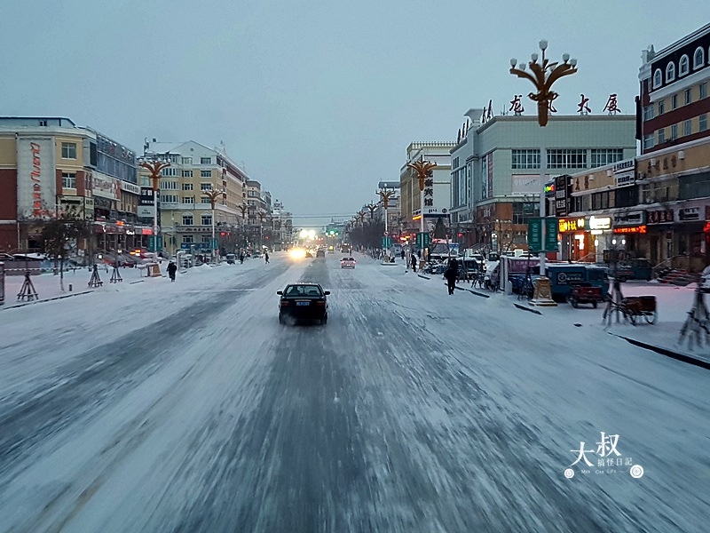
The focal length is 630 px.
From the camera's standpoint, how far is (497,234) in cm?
7844

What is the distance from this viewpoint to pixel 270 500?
594 centimetres

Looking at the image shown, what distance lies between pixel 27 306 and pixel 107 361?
54.7 ft

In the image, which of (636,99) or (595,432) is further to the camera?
(636,99)

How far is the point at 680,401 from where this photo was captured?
978 cm

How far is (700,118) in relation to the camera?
4438cm

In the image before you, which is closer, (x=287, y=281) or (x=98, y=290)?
(x=98, y=290)

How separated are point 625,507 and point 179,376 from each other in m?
8.35

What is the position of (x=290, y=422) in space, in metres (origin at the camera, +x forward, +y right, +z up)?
(8.63, -0.89, -2.15)

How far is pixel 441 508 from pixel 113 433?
463 cm

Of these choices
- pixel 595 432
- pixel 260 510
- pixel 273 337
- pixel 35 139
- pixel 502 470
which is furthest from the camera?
pixel 35 139

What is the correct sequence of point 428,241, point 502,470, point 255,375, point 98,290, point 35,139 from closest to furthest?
point 502,470 < point 255,375 < point 98,290 < point 428,241 < point 35,139

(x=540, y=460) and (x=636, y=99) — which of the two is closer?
(x=540, y=460)

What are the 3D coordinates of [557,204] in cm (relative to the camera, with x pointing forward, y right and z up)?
(5575, 1809, 550)

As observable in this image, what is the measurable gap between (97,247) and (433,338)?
6459 cm

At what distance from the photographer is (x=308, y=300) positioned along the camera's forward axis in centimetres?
1936

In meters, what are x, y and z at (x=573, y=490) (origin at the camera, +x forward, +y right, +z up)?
(6.18, 2.16, -2.22)

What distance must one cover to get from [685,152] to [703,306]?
98.2 ft

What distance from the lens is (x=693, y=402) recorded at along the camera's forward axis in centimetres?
966

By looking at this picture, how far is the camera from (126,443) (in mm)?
7715

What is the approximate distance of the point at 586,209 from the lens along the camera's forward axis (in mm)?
55250

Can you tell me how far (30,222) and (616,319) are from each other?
218 ft

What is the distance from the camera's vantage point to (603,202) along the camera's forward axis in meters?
51.7
